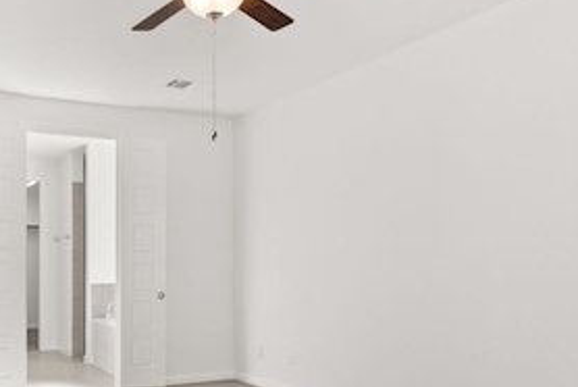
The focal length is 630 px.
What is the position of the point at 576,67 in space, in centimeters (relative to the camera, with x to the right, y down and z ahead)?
(148, -64, 394)

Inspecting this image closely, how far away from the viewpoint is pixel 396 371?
4.75 metres

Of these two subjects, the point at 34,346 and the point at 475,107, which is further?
the point at 34,346

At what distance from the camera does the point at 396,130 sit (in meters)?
4.98

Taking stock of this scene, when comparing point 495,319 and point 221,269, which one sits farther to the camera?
point 221,269

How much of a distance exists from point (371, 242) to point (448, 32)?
60.2 inches

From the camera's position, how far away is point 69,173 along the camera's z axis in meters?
8.15

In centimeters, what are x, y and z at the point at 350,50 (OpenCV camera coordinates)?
(39, -100, 496)

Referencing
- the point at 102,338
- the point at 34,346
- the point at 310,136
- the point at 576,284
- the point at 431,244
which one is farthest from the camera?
the point at 34,346

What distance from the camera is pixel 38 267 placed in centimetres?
940

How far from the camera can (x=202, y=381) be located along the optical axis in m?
6.23

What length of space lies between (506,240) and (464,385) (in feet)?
3.16

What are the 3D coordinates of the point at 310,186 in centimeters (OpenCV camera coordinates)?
(15, -4, 574)

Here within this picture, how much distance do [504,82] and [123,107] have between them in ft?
11.1

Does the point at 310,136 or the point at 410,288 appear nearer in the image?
the point at 410,288

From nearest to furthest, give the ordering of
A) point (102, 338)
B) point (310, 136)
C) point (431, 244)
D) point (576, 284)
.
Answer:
1. point (576, 284)
2. point (431, 244)
3. point (310, 136)
4. point (102, 338)

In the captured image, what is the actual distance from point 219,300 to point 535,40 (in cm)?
368

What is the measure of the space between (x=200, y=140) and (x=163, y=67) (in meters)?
1.67

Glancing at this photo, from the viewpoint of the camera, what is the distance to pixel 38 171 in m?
8.56

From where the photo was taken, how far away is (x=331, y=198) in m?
5.51

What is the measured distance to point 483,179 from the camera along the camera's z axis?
435 centimetres

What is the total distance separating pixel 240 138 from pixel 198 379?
8.30 feet

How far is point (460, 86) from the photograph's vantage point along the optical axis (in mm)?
4558
